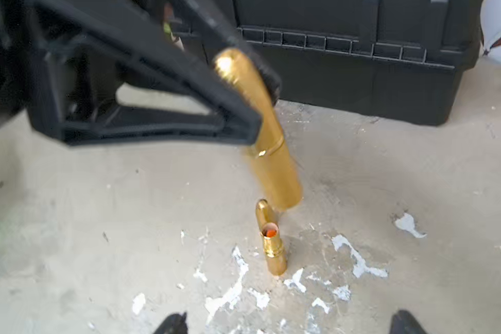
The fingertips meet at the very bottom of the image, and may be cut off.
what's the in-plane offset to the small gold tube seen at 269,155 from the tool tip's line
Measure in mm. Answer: 8 to the left, then 16 up
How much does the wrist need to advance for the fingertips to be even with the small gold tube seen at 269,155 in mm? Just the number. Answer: 63
